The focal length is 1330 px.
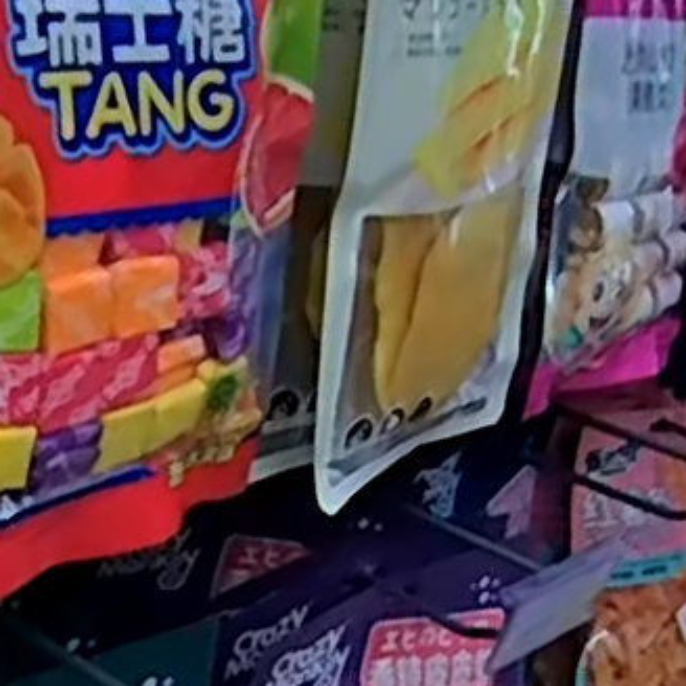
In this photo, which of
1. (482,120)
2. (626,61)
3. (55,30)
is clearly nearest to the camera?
(55,30)

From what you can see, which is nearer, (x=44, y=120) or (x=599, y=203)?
(x=44, y=120)

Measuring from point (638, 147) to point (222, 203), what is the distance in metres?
0.283

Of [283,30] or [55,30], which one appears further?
[283,30]

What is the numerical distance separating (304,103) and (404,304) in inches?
3.89

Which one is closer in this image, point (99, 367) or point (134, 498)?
point (99, 367)

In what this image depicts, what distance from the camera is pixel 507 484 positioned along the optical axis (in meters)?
0.828

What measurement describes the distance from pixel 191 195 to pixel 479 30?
14.4 centimetres

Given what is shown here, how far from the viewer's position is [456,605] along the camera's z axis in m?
0.665

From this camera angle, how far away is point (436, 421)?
57.0cm

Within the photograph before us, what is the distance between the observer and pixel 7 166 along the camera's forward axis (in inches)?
13.79

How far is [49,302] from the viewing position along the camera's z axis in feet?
1.219

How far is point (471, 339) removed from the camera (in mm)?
551

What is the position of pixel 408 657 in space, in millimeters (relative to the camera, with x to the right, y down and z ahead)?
(33, 156, 646)

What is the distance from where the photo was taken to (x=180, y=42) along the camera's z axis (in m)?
0.389

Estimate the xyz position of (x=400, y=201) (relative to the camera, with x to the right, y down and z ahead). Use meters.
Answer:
(0.021, -0.049, 0.479)

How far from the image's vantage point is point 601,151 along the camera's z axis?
623 millimetres

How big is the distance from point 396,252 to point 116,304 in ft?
0.449

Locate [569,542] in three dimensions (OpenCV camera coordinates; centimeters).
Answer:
(14.8, 13.0, 85.6)

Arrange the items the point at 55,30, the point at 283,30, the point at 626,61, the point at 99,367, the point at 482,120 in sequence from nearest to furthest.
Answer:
the point at 55,30 < the point at 99,367 < the point at 283,30 < the point at 482,120 < the point at 626,61

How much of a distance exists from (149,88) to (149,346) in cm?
7.4

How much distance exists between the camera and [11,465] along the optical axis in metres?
0.380

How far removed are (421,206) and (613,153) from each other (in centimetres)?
17.7
